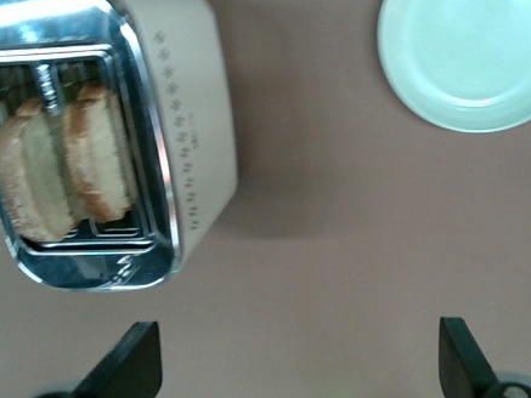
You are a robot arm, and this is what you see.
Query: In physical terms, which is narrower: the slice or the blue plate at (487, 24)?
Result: the slice
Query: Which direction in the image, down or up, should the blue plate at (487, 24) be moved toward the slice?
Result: down
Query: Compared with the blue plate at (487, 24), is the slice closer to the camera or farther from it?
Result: closer
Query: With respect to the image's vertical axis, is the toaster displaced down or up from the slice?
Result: up
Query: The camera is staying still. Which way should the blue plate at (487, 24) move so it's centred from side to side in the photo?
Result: left
